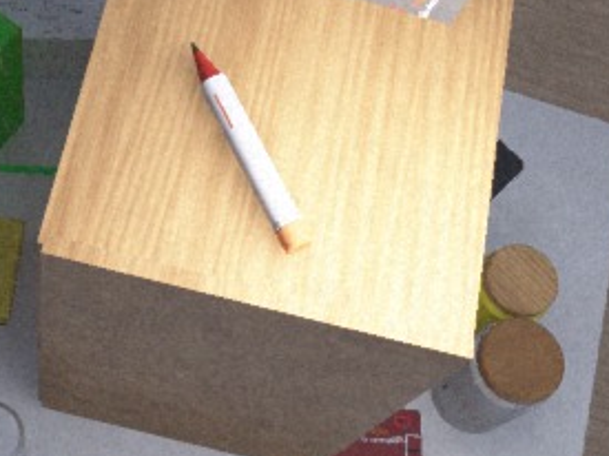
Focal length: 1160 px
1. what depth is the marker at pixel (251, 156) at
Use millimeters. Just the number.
637
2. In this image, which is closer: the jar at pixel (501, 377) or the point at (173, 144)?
point at (173, 144)
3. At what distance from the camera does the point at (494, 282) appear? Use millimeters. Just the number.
988
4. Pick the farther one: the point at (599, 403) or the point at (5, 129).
point at (599, 403)
